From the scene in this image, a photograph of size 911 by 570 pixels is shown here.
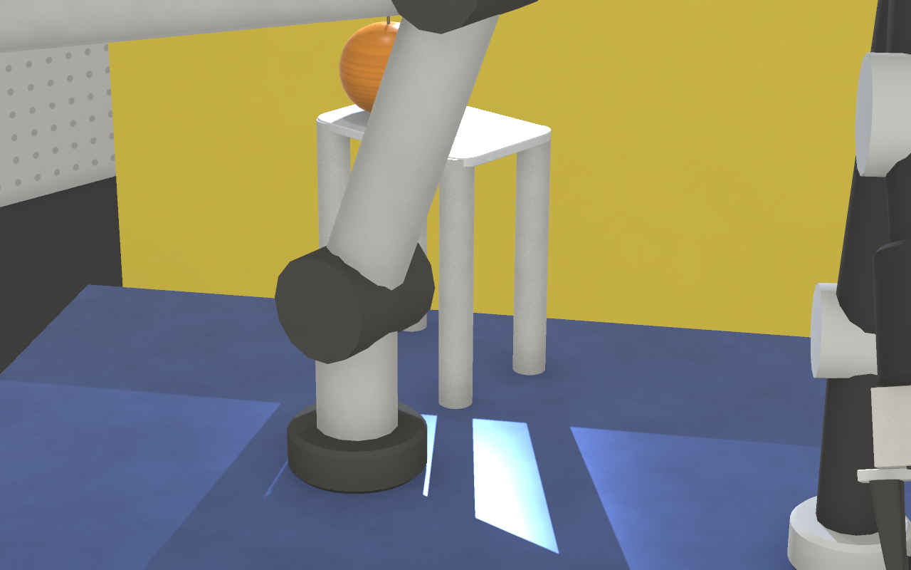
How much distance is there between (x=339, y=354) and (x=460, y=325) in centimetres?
17.8

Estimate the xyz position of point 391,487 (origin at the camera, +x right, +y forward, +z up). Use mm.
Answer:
(-48, 1458, -152)

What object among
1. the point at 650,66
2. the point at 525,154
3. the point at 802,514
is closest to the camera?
the point at 802,514

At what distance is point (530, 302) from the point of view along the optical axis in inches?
64.40

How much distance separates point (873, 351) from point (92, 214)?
3.293m

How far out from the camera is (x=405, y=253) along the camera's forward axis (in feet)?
4.602

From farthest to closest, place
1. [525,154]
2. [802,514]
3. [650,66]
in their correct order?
1. [650,66]
2. [525,154]
3. [802,514]

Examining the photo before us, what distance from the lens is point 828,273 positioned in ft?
6.061

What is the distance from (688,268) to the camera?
187.0 cm

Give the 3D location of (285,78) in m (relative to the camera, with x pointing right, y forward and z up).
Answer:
(-0.163, 1.874, 0.198)

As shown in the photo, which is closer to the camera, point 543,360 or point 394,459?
point 394,459

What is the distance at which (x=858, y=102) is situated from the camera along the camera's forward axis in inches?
40.73

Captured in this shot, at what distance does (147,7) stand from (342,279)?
235 millimetres

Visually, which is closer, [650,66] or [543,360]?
[543,360]

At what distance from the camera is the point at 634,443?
153.8 cm

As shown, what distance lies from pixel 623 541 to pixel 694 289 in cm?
53.0

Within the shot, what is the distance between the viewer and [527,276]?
1.628 meters

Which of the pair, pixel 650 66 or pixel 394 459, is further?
pixel 650 66

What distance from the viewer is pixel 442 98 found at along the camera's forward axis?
1.323 metres

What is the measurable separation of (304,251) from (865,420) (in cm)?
77.6

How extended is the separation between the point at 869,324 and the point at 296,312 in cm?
42.0

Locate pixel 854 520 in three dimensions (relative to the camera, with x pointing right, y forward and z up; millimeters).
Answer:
(271, 1324, -160)

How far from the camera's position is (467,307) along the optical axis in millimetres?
1567
